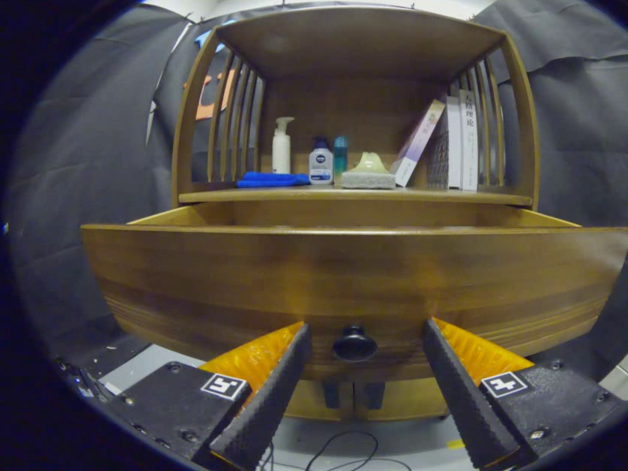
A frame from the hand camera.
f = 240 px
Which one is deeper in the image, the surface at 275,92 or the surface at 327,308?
The surface at 275,92
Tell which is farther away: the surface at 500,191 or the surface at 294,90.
The surface at 294,90
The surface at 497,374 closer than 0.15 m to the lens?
Yes
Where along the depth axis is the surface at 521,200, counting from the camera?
Around 0.248 m
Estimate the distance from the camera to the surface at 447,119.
Around 0.399 m
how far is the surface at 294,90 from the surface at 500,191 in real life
Around 0.604 m
